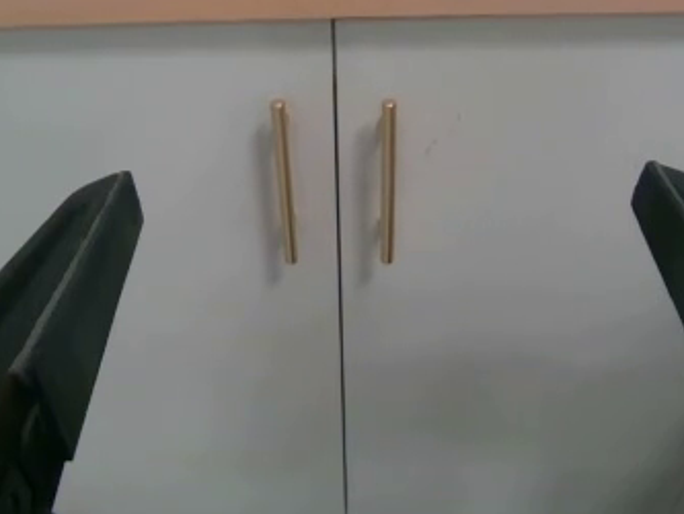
### depth from camera for the spot at (270,89)
I need it in centimeters.
49.2 centimetres.

### Which is farther out, the spot at (333,305) or the spot at (563,29)?
The spot at (333,305).

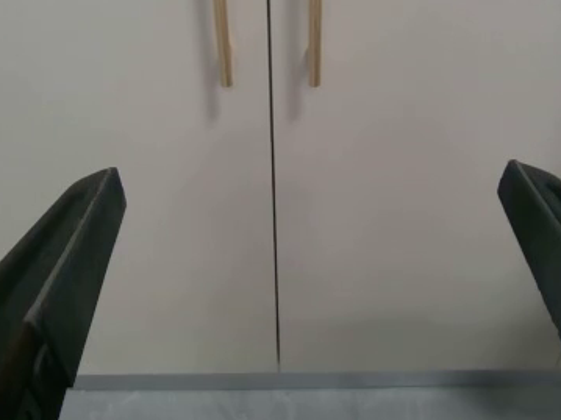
### depth from camera for the spot at (80,131)
I need it in centimeters.
51.9 centimetres.

### Which is farther out, the spot at (303,286) or the spot at (432,383)?
The spot at (432,383).

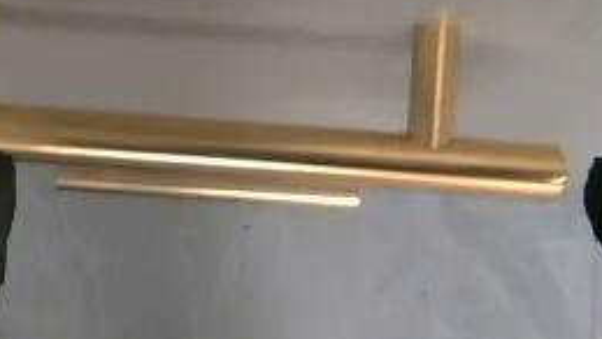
### depth from camera for the spot at (289,242)
I need it in centimeters.
55.7 centimetres.

